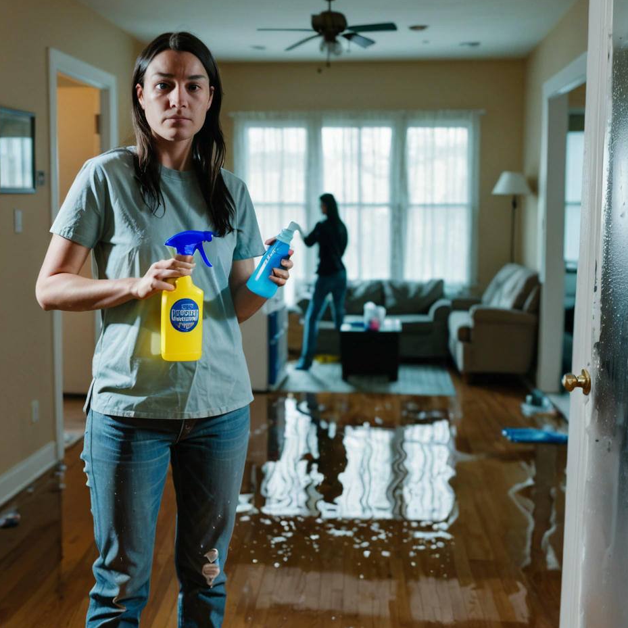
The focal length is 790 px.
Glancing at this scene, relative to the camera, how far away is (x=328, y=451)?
165 inches

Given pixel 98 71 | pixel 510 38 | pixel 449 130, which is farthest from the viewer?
pixel 449 130

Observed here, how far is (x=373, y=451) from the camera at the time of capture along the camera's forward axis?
4210 millimetres

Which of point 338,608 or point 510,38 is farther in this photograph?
point 510,38

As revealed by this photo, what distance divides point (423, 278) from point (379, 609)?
5237mm

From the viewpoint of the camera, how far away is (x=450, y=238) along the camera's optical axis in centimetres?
745

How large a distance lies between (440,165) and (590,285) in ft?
19.5

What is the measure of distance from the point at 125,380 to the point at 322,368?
17.2 ft

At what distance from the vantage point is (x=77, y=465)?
13.2 feet

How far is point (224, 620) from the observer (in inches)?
95.4

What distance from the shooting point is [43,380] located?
160 inches

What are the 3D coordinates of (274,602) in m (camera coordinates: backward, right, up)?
(-2.49, -0.13, -0.91)

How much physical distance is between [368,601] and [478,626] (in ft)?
1.17

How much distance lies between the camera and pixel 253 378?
18.5ft

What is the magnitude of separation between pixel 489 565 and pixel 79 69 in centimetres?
355

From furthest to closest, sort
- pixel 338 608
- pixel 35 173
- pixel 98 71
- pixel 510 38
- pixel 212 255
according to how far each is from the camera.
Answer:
1. pixel 510 38
2. pixel 98 71
3. pixel 35 173
4. pixel 338 608
5. pixel 212 255

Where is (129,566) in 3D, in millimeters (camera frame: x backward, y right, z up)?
(-1478, -345, -472)

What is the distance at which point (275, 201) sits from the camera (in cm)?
758

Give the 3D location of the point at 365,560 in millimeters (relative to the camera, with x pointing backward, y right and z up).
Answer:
(-2827, 184, -885)

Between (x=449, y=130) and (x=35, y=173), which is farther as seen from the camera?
(x=449, y=130)

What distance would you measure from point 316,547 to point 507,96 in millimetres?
5499

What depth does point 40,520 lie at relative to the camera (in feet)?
10.6

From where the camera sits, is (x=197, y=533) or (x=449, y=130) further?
(x=449, y=130)
